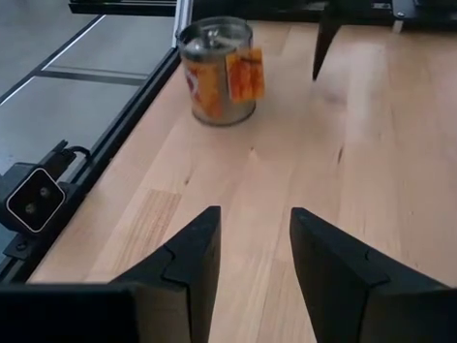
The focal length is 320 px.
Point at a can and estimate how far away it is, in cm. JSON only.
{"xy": [217, 36], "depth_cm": 32.0}
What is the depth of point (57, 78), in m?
1.996
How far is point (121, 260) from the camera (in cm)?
25.5
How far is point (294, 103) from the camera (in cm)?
37.0
